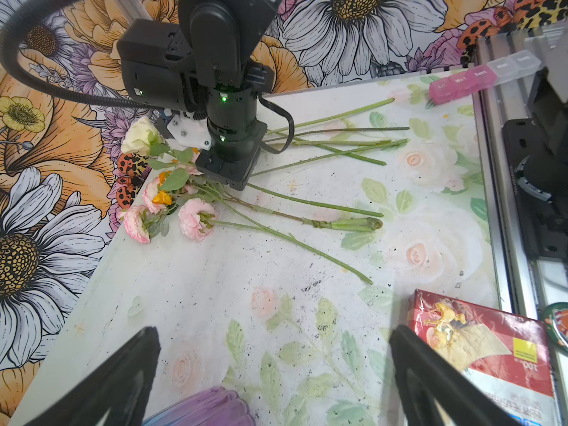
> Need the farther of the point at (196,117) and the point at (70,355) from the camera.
The point at (70,355)
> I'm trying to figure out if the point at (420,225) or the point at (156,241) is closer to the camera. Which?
The point at (420,225)
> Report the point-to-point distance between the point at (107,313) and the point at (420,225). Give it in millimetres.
About 567 mm
